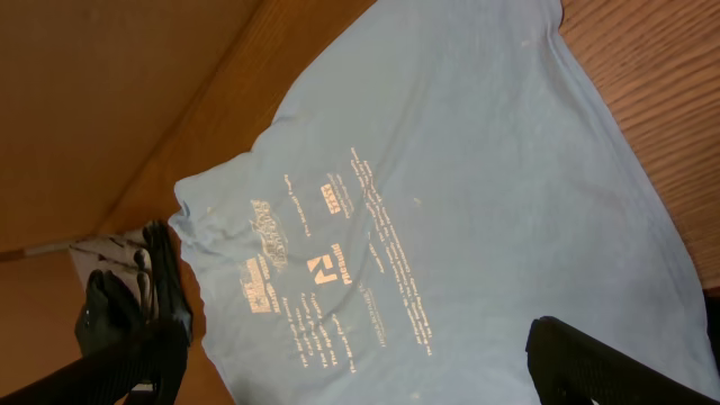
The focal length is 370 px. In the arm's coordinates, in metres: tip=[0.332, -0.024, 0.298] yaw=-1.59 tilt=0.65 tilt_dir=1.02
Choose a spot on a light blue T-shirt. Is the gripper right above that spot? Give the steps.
Light blue T-shirt: pixel (433, 213)
Going straight down, the gripper lands at: (533, 207)
Gap right in the image: about -0.102 m
Gap up in the image: about -0.015 m
Image right, in the arm's axes = (cos(yaw), sin(yaw)) = (cos(-1.59), sin(-1.59)) = (-0.019, -1.000)
Image up, in the arm's axes = (-sin(yaw), cos(yaw)) = (1.000, -0.019)
Move = gap right * image right + gap up * image up = -0.102 * (-0.019, -1.000) + (-0.015) * (1.000, -0.019) = (-0.013, 0.102) m
New position = tip + move = (0.332, -0.024) + (-0.013, 0.102) = (0.319, 0.078) m
Distance to move = sqrt((-0.013)^2 + 0.102^2) = 0.103 m
Lined up (within 0.02 m)? 0.103 >= 0.02, so no
